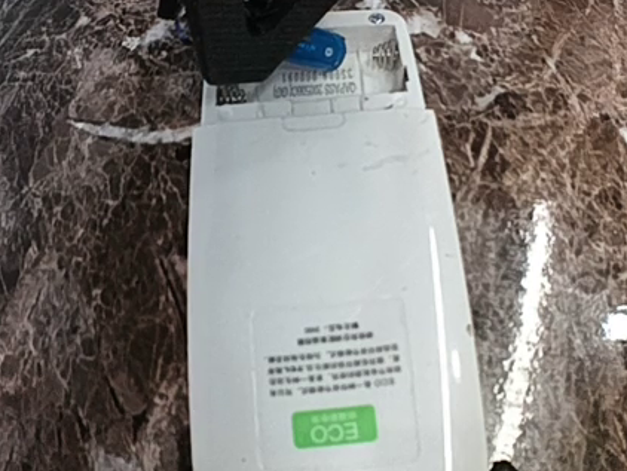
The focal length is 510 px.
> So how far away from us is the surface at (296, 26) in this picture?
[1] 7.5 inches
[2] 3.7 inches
2
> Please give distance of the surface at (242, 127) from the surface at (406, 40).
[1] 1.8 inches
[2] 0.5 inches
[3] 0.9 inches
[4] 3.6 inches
1
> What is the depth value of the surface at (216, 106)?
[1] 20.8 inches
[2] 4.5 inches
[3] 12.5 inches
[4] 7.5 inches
2
